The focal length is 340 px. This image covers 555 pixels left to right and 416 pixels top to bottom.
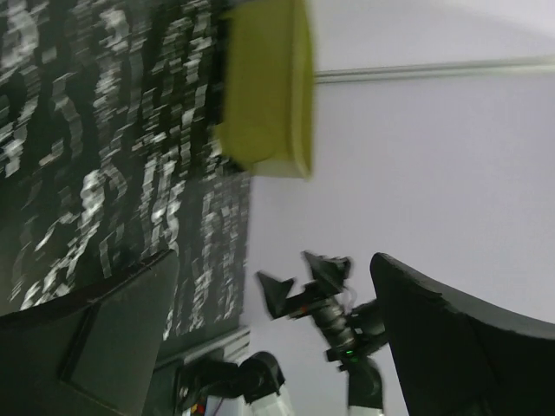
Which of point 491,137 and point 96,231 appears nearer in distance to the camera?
point 96,231

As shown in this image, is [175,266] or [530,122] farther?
[530,122]

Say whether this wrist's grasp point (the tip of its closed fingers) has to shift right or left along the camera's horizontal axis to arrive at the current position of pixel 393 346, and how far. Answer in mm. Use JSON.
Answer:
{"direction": "right", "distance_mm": 43}

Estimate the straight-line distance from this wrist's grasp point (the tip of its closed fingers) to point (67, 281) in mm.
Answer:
277

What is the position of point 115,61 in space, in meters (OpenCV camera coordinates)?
(-0.190, -0.174, 0.389)

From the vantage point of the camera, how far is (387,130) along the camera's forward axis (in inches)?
37.35

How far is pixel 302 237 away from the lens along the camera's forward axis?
941 mm

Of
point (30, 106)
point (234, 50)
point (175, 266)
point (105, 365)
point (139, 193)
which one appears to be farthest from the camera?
point (234, 50)

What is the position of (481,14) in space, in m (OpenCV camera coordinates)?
(0.470, -0.457, 0.775)

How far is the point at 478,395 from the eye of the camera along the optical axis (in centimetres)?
7.1

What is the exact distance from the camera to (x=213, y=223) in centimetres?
67.9

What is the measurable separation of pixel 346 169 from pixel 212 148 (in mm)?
433

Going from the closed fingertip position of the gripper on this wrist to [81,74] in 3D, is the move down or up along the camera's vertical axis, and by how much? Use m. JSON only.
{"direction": "up", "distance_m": 0.158}

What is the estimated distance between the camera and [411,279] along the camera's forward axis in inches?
4.20

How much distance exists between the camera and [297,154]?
670 mm

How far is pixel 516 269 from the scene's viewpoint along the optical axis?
817 millimetres

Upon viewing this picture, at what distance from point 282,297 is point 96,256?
297mm

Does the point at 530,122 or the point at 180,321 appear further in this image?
the point at 530,122

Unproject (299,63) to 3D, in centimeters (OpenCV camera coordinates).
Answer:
(4.1, -29.2, 66.5)

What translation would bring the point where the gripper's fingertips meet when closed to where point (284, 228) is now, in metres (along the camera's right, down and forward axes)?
(0.016, 0.029, 0.803)

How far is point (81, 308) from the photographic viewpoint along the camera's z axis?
0.078m

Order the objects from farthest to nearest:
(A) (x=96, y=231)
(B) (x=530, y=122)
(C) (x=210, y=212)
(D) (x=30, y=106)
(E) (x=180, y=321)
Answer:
(B) (x=530, y=122)
(C) (x=210, y=212)
(E) (x=180, y=321)
(A) (x=96, y=231)
(D) (x=30, y=106)

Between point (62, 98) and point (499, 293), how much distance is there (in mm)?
950

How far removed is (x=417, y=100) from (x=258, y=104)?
1.676 ft

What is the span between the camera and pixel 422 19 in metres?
0.787

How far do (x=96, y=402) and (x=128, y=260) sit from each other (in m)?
0.367

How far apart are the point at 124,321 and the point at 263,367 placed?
530 mm
